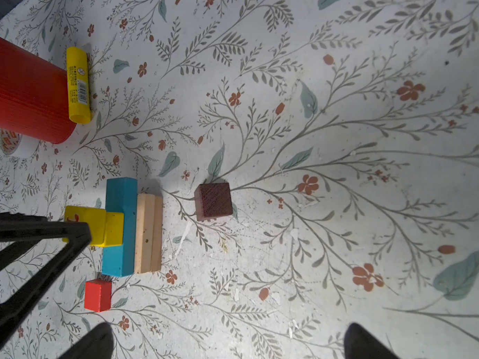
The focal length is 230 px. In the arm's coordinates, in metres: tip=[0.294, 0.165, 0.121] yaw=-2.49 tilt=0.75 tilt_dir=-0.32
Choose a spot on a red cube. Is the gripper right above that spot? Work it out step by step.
Red cube: pixel (98, 295)
Where the gripper would land: (289, 285)
Gap right in the image ≈ -0.222 m
Gap up in the image ≈ -0.026 m
Image right, in the arm's axes = (cos(yaw), sin(yaw)) = (cos(-2.49), sin(-2.49)) = (-0.795, -0.606)
Image up, in the arm's axes = (-sin(yaw), cos(yaw)) = (0.606, -0.795)
Move = gap right · image right + gap up · image up = -0.222 · (-0.795, -0.606) + (-0.026) · (0.606, -0.795) = (0.161, 0.155) m
New position = tip + move = (0.294, 0.165) + (0.161, 0.155) = (0.455, 0.320) m
Distance to move = √(0.161² + 0.155²) = 0.223 m
Lined up (within 0.02 m)? 0.223 ≥ 0.02, so no
